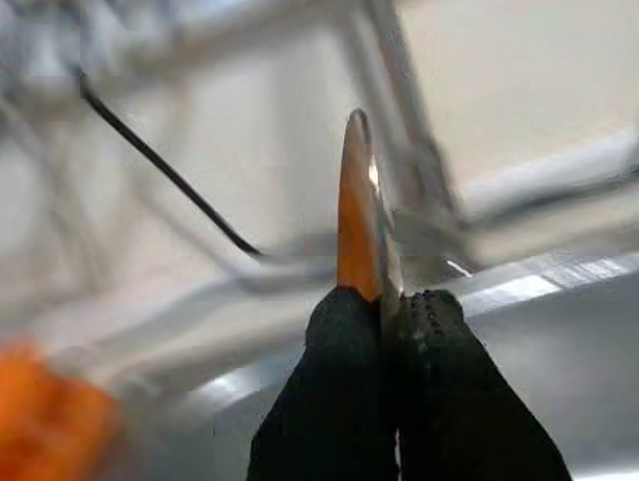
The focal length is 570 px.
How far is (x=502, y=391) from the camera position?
0.221 ft

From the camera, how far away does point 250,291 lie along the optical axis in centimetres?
45.6

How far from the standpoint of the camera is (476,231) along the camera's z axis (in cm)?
42.0

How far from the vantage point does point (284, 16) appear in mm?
379

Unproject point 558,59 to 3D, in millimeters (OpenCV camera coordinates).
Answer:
(165, -124, 387)

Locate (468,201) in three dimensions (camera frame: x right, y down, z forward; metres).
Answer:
(0.114, -0.029, 0.425)

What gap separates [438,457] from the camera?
0.061 metres

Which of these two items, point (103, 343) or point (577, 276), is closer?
point (577, 276)

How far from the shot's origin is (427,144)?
357 mm

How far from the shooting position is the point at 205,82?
40.5cm

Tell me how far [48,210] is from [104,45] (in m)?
0.142

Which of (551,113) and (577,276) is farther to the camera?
(551,113)

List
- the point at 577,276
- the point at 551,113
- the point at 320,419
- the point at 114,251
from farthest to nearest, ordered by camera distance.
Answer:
the point at 114,251 > the point at 551,113 > the point at 577,276 > the point at 320,419

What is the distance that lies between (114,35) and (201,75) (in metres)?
0.061

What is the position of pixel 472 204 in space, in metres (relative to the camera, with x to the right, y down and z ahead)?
(0.117, -0.027, 0.424)

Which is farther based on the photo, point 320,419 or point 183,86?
point 183,86

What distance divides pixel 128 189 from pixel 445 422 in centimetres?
41.3

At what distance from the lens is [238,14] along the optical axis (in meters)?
0.364

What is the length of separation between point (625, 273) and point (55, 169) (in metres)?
0.399

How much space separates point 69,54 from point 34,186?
0.369ft

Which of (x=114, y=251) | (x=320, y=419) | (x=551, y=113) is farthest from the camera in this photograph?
(x=114, y=251)

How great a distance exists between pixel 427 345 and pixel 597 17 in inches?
15.12

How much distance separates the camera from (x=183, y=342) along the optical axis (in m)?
0.446
